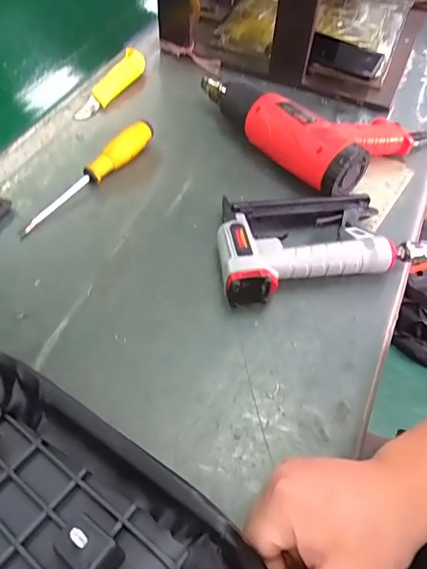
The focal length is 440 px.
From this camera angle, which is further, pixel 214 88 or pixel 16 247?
pixel 214 88

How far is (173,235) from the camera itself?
0.533 m

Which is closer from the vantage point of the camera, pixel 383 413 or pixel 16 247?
pixel 16 247

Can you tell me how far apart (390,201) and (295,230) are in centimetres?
14.3

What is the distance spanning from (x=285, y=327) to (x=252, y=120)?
0.939ft

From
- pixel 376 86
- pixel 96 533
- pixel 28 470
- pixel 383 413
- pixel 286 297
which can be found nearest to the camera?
pixel 96 533

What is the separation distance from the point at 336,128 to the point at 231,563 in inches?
19.05

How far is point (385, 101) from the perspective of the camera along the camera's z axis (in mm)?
709

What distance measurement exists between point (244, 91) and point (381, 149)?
207 mm

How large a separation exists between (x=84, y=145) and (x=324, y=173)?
32.6cm

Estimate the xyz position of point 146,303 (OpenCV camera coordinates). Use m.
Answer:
(-0.072, 0.021, 0.472)

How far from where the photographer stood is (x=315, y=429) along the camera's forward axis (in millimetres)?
397

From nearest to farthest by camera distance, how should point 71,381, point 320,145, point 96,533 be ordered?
point 96,533 < point 71,381 < point 320,145

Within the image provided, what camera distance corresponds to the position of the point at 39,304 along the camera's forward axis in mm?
462

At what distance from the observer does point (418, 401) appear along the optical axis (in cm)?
123.1

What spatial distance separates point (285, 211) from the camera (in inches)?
20.43

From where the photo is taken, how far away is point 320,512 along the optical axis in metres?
0.259

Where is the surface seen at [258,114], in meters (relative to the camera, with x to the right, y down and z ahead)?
(0.059, -0.219, 0.569)

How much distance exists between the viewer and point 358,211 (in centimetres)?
53.2

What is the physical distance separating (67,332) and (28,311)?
4.8 centimetres

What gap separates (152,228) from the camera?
53.7 cm

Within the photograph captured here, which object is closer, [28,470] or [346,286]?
[28,470]

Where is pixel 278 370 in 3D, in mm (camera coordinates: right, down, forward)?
(63, 83, 429)
